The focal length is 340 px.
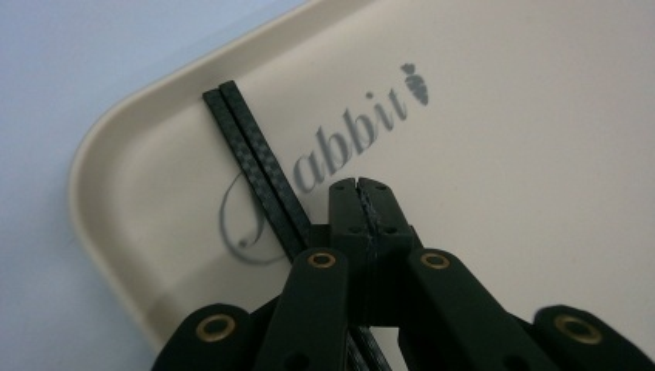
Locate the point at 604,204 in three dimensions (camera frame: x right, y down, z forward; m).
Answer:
(0.113, 0.008, 0.136)

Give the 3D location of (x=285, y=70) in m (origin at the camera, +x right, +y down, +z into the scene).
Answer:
(-0.017, -0.046, 0.135)

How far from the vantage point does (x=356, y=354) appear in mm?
85

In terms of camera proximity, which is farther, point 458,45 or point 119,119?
point 458,45

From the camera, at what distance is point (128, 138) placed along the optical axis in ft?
0.369

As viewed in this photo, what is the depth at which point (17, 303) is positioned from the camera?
98 mm

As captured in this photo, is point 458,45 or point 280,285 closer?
point 280,285

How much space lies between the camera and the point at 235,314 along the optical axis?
61mm

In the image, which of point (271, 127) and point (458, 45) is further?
point (458, 45)

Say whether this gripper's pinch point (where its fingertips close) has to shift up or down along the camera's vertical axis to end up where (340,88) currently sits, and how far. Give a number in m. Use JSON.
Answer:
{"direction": "up", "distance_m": 0.047}

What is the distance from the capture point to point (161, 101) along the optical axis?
11.6 centimetres

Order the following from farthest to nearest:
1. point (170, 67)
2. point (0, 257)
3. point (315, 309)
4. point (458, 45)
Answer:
point (458, 45), point (170, 67), point (0, 257), point (315, 309)

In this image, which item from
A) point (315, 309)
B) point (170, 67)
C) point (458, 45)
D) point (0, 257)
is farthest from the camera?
point (458, 45)

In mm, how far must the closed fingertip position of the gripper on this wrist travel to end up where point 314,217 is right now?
15

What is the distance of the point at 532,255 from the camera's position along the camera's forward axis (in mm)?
124

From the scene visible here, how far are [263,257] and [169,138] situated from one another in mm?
54

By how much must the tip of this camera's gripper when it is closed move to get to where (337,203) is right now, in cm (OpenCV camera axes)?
(-0.7, -0.3, -2.5)

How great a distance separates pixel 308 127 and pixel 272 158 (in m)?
0.019

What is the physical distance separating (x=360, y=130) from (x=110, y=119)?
8.6cm

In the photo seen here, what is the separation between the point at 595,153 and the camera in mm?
144

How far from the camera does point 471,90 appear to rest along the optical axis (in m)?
0.145

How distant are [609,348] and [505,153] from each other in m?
0.097

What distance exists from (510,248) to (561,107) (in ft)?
0.244

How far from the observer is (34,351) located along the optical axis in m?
0.095

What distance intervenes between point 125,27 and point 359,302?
0.459 feet

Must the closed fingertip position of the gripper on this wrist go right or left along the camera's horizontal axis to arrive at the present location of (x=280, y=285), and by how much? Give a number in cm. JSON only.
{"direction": "left", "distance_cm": 2.5}

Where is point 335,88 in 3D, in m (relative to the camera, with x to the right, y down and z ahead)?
(0.003, -0.039, 0.136)
